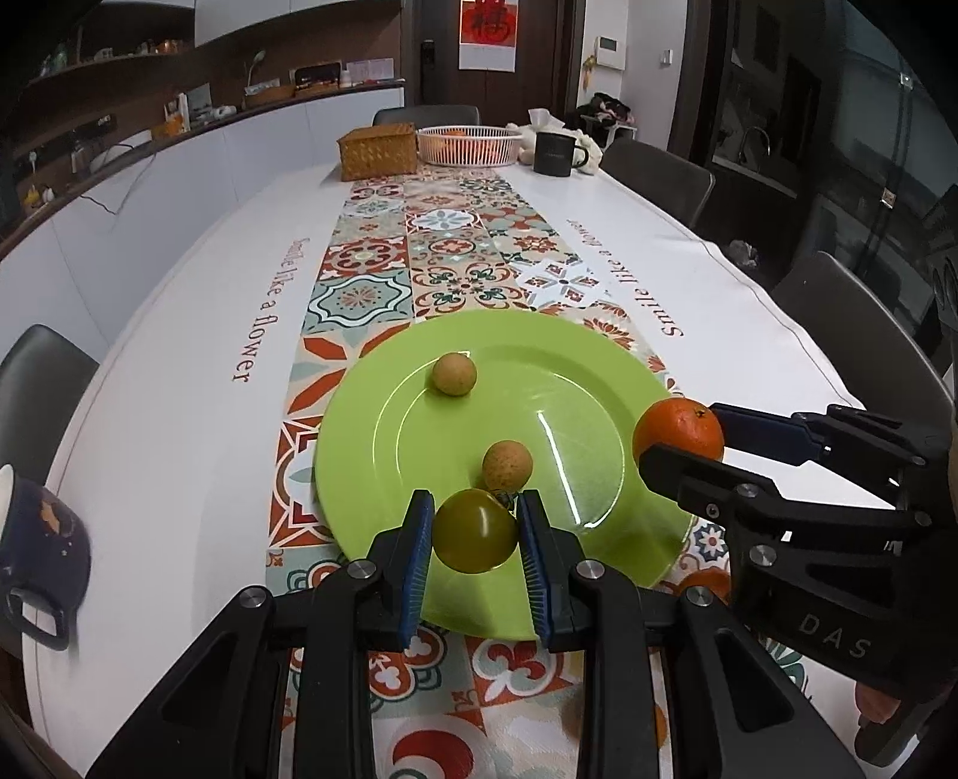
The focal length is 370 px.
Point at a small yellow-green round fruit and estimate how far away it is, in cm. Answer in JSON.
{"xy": [473, 534], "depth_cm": 10.5}
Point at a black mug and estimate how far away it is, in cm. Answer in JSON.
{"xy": [554, 147], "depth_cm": 62.2}
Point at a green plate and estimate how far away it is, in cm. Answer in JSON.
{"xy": [557, 388], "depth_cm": 24.2}
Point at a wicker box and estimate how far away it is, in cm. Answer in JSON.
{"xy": [384, 150], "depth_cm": 59.1}
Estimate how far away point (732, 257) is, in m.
1.661
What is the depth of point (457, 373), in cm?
22.3
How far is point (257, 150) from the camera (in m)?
1.211
